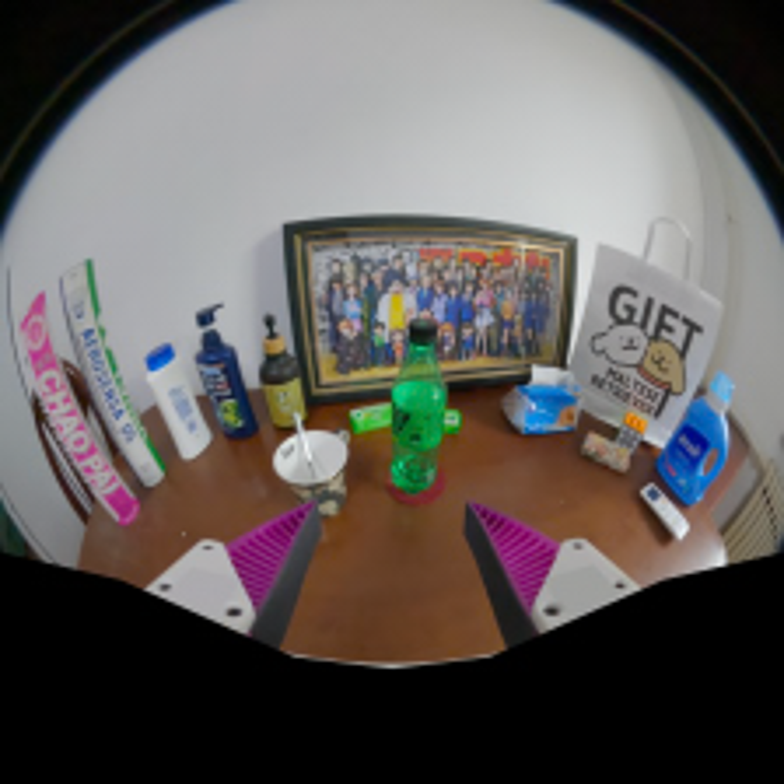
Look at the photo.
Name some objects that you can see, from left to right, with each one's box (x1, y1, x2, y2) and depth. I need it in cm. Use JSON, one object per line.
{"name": "white bottle blue cap", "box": [147, 343, 175, 371], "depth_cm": 37.4}
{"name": "dark blue pump bottle", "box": [196, 304, 259, 438], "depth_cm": 43.1}
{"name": "white cup", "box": [273, 430, 350, 514], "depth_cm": 40.2}
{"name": "framed group photo", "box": [284, 217, 578, 402], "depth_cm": 58.4}
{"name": "red round coaster", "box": [385, 469, 444, 504], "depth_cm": 42.5}
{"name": "green plastic bottle", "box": [392, 318, 448, 494], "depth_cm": 32.3}
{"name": "blue tissue pack", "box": [500, 385, 578, 434], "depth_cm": 50.4}

